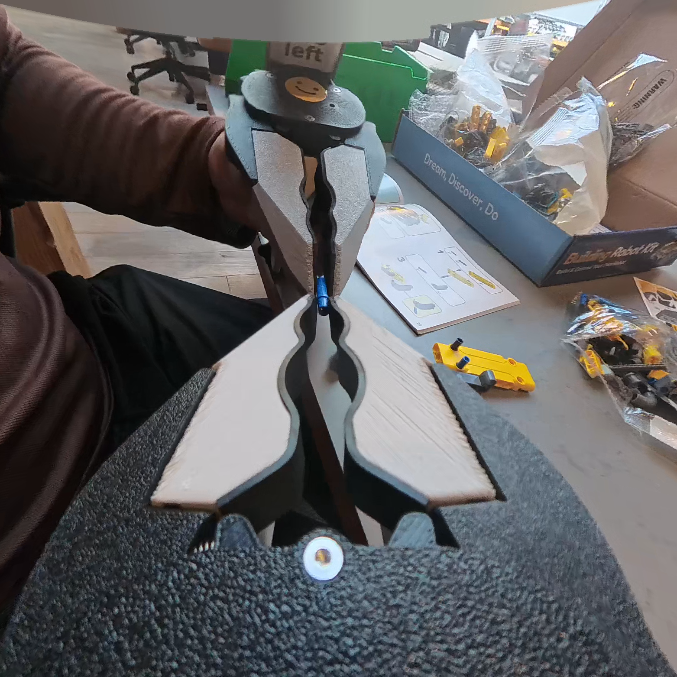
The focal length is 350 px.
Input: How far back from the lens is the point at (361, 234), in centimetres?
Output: 17.5 cm
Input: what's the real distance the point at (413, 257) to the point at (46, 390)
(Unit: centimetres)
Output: 30.1 cm
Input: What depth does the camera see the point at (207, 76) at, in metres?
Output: 2.043 m
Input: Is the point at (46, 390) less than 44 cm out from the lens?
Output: yes
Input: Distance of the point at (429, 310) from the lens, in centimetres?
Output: 29.2 cm
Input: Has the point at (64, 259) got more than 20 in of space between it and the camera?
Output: yes
